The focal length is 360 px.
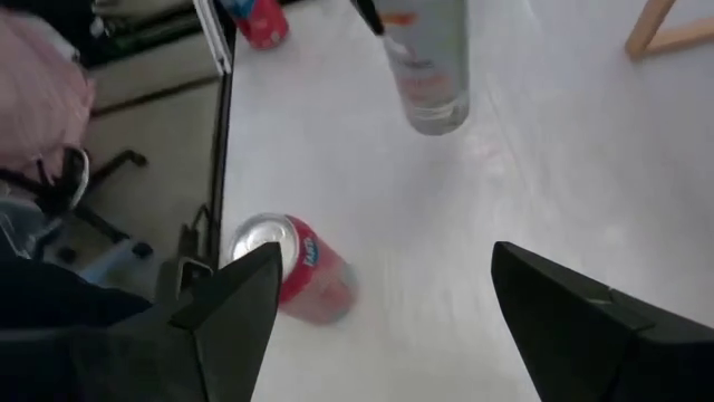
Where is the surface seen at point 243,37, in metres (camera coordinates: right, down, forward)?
(-0.171, -0.249, 0.554)

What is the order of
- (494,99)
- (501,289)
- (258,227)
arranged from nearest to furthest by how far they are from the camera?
(501,289) < (258,227) < (494,99)

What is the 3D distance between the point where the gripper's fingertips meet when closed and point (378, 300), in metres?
0.23

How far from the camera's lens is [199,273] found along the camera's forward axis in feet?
1.17

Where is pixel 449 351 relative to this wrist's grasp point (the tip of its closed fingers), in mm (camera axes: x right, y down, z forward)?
(66, 105, 188)

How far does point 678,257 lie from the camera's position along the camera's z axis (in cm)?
28.3

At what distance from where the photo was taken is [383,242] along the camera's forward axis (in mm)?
353

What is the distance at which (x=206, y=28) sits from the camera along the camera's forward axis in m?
0.51

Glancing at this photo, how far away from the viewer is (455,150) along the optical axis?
375 mm

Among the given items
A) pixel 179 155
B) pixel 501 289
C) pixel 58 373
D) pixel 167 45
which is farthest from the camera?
pixel 167 45

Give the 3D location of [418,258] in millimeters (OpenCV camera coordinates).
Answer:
(58, 54, 337)

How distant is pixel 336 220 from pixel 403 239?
0.07 metres

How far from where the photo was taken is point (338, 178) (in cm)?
39.9

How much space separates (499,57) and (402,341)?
323 mm

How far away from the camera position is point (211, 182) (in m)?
0.45

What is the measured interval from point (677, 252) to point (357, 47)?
0.40 meters

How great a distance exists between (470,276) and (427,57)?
7.28 inches

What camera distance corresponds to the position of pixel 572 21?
15.93 inches

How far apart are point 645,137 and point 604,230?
0.10 metres

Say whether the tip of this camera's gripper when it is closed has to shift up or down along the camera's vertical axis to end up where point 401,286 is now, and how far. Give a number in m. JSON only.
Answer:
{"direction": "down", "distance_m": 0.059}

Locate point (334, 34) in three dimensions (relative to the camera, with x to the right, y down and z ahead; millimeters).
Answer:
(-30, -230, 502)

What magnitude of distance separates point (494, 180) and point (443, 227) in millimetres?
68

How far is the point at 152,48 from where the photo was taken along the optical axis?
1.996ft

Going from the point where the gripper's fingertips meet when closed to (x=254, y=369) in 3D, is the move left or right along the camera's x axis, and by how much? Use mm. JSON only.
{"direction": "left", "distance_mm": 34}

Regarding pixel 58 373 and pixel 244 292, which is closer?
pixel 58 373

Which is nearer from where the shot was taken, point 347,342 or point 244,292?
point 244,292

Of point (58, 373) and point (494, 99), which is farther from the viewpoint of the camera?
point (494, 99)
